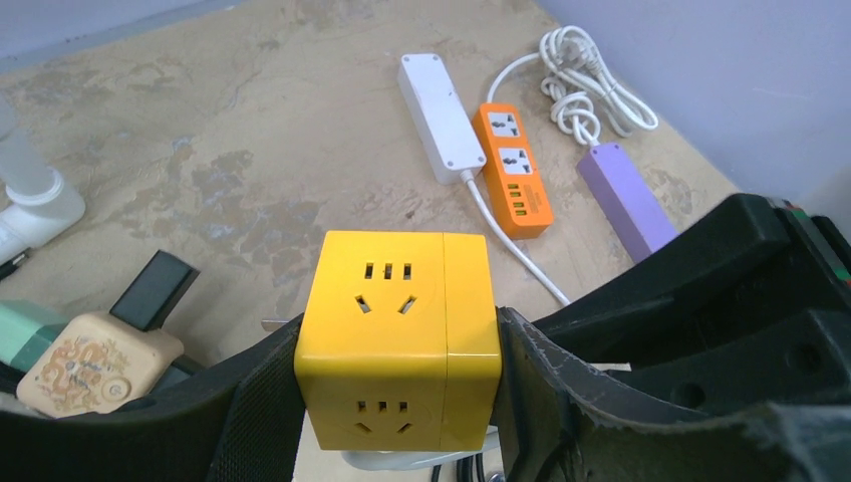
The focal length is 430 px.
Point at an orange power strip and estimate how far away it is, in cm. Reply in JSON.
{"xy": [512, 176], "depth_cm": 45.5}
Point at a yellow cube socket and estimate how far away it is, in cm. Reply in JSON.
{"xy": [399, 360], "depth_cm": 11.8}
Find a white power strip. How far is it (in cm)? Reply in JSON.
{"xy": [445, 128], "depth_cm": 45.9}
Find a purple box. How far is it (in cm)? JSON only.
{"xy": [627, 201], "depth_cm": 48.6}
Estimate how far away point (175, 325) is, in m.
0.34
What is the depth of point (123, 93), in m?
0.41
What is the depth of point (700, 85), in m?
0.61
